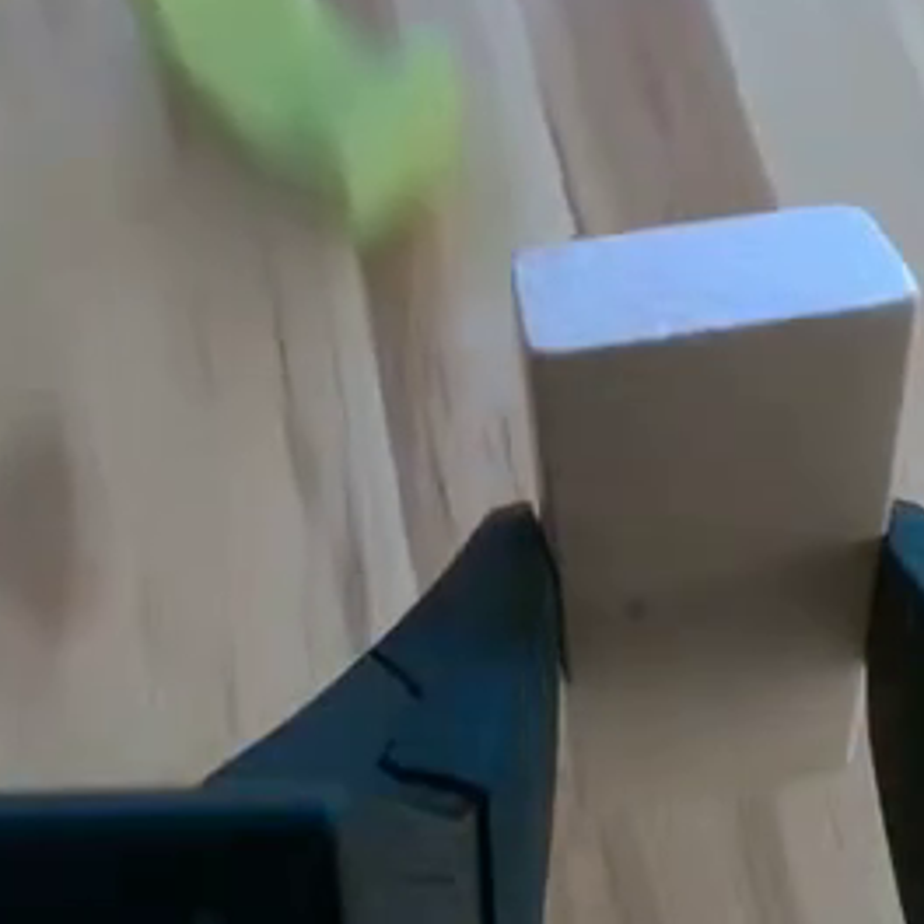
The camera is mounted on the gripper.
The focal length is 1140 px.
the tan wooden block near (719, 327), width around 1.1 inches
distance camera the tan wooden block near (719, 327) around 3.2 inches
